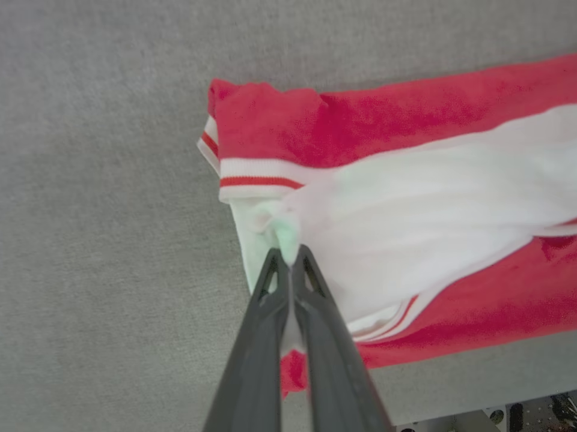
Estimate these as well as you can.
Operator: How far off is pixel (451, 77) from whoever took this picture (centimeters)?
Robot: roughly 13.7 centimeters
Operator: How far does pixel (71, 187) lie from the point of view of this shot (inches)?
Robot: roughly 6.3 inches
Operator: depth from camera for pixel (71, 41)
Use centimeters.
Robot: roughly 14.8 centimeters
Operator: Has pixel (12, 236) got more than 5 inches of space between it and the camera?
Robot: yep
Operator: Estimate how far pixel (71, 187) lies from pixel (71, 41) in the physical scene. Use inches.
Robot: roughly 3.1 inches
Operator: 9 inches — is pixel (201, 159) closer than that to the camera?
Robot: yep
